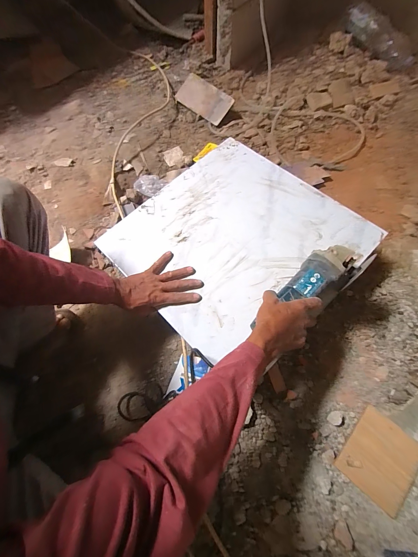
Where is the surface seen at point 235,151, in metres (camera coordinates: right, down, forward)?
(0.073, -0.359, 0.756)

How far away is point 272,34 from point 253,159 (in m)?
0.971

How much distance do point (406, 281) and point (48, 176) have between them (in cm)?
114.5

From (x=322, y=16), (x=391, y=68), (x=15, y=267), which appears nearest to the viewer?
(x=15, y=267)

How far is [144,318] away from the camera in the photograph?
2.194ft

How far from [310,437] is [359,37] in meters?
1.437

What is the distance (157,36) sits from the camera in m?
1.250

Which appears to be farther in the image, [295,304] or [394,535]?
[394,535]

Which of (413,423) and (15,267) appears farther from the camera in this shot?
(413,423)

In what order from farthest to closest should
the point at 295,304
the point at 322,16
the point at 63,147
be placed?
the point at 322,16 > the point at 63,147 > the point at 295,304

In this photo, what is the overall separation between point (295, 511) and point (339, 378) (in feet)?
0.906

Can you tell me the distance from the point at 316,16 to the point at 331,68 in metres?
0.464

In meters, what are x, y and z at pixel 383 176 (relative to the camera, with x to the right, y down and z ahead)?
(0.546, -0.321, 0.873)

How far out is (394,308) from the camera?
686 mm

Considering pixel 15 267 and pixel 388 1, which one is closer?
pixel 15 267

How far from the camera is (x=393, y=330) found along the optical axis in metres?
0.664

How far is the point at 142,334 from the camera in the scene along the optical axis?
64.9 cm

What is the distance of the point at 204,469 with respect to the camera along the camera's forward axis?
0.306m

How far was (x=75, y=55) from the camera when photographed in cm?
137.5

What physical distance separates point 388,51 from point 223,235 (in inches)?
43.57

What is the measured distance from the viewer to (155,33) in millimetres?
1251

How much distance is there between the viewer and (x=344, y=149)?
92.4cm

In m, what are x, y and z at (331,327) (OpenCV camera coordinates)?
(0.292, 0.120, 0.659)
